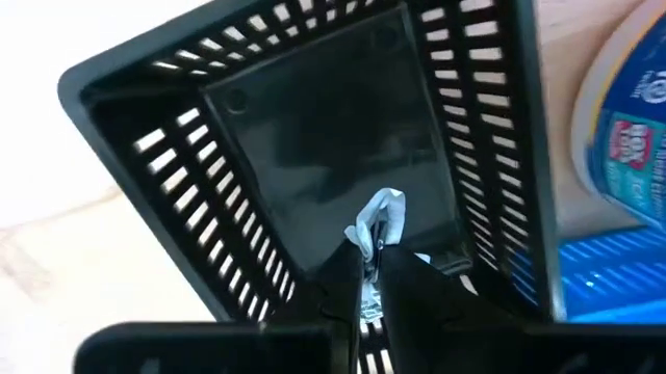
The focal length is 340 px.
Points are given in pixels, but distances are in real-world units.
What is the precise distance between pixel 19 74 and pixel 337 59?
0.116 metres

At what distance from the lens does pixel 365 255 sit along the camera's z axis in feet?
0.337

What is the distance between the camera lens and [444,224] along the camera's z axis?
16.6 centimetres

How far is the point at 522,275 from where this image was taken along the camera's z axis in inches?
5.12

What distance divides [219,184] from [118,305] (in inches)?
4.02

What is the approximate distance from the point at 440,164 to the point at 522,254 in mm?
50

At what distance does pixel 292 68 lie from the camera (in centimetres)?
12.9

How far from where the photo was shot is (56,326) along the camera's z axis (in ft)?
0.570

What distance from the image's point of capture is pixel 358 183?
0.152 m

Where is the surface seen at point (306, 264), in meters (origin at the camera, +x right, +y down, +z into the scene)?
(-0.015, 0.037, 0.169)

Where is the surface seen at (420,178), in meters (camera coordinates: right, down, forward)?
(0.039, -0.006, 0.154)

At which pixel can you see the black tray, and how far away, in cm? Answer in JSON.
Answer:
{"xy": [312, 135], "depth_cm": 14.1}

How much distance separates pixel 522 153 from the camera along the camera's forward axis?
0.101 meters

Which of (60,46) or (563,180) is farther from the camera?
(563,180)

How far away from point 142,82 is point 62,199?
0.295ft

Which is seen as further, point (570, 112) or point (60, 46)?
point (570, 112)

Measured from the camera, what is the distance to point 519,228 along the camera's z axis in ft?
0.391
